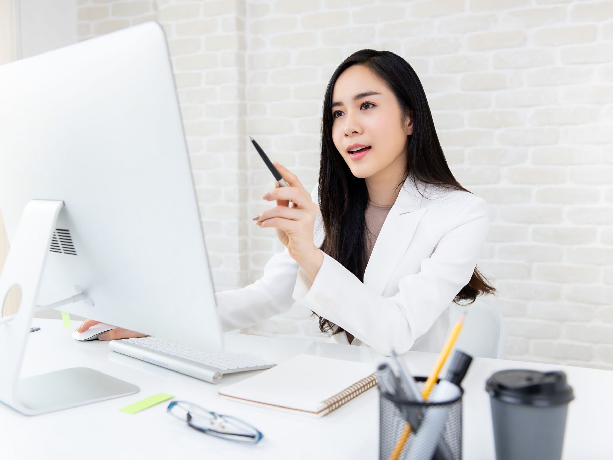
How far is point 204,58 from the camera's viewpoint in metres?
2.76

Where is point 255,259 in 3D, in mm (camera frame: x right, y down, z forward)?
(-271, 159, 2839)

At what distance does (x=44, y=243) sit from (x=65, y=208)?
0.21 feet

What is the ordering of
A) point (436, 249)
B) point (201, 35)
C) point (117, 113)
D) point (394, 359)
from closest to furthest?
point (394, 359)
point (117, 113)
point (436, 249)
point (201, 35)

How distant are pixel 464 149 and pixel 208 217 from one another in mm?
1326

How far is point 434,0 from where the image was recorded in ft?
7.87

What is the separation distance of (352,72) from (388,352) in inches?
31.8

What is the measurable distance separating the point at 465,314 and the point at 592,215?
2.06 metres

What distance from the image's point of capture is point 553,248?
231cm

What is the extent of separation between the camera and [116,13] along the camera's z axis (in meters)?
3.09

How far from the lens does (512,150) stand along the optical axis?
234cm

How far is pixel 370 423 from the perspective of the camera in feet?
2.41

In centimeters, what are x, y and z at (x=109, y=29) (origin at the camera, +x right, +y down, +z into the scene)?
(-114, -116, 310)

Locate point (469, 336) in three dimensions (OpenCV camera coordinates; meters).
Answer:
(0.39, 0.25, 1.27)

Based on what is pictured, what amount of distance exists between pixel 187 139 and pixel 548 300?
6.40ft

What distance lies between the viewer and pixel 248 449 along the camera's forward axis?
0.66 metres

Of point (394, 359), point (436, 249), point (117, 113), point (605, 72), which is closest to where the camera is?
point (394, 359)

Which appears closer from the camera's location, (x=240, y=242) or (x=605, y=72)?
(x=605, y=72)

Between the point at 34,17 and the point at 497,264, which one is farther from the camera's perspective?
the point at 34,17

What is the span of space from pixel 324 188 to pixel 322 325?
0.41 m

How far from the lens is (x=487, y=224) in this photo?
1.34 meters

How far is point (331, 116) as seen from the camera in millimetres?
1581
